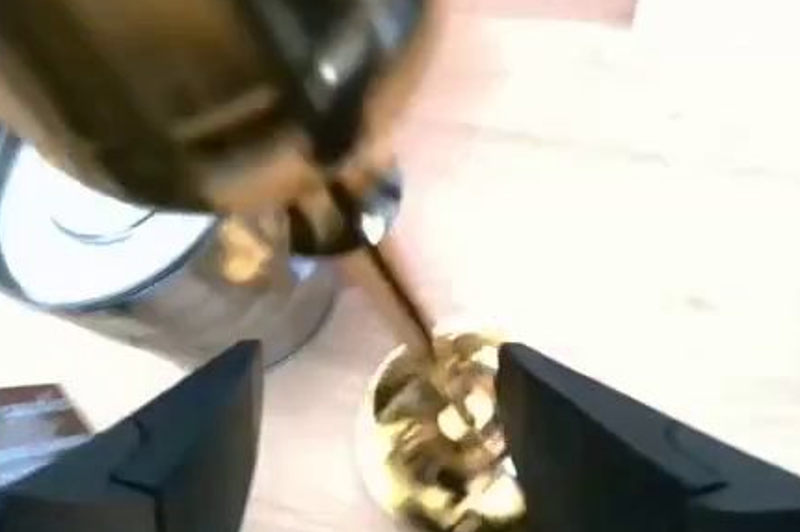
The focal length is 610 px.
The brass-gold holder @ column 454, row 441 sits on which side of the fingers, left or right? Right.
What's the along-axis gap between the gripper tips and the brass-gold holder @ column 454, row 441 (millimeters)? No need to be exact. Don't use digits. Fifty-four millimetres.
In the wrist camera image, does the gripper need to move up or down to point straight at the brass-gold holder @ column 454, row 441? Down.
